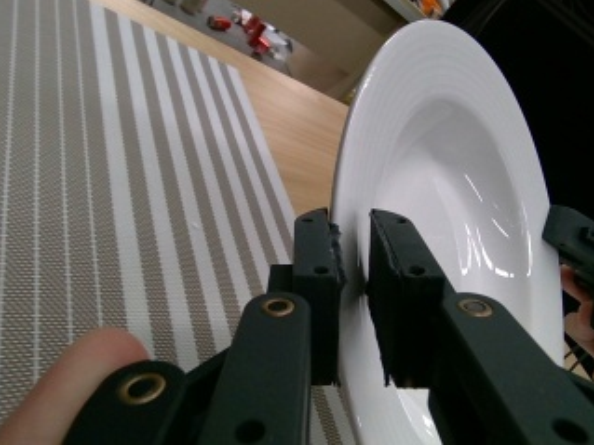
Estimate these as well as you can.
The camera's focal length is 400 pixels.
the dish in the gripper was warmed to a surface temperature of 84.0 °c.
Which is farther away in this picture, point (51, 174) or point (328, 34)?

Point (328, 34)

how far between point (51, 174) and the plate at (442, 185)

205mm

I need the actual distance from point (6, 47) to point (263, 287), not the on-screen one.

217mm

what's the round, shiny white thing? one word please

plate

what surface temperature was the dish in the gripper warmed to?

it was warmed to 84.0 °c.

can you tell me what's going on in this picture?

a black gripper is holding a white plate by its rim, tilted up beside a striped grey and white mat on a wooden surface.

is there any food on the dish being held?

no, it's empty

